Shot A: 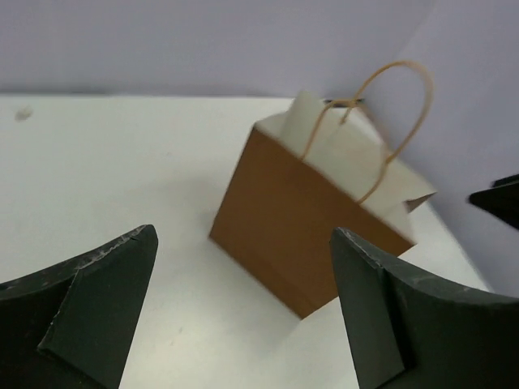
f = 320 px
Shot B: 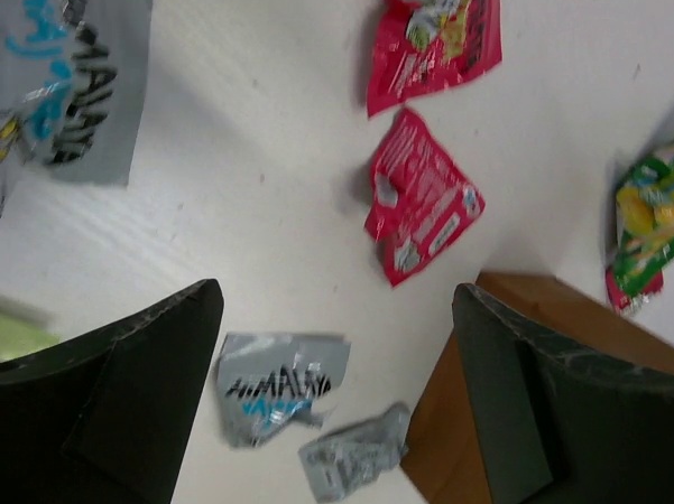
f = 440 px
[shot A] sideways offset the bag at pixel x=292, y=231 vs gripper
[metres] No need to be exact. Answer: right: 0.05 m
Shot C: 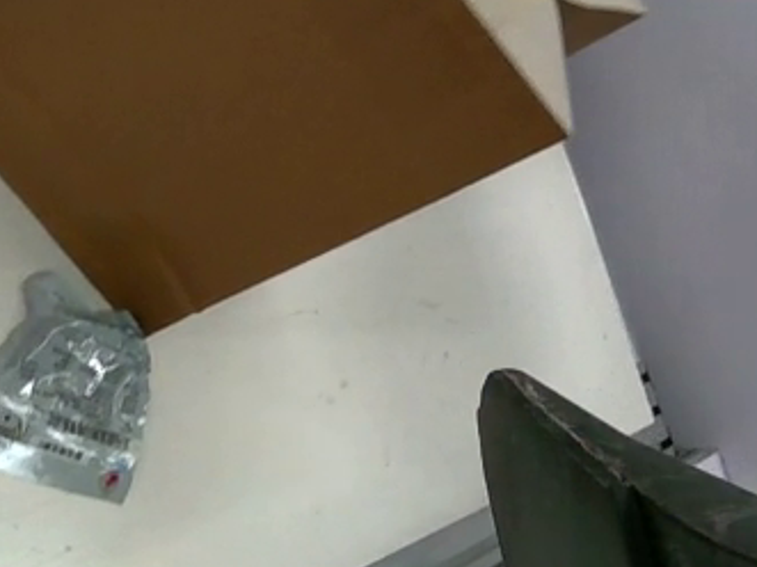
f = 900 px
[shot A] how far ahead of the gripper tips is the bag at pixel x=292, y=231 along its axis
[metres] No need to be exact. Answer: roughly 0.15 m
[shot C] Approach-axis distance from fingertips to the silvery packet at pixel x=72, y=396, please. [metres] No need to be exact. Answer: roughly 0.15 m
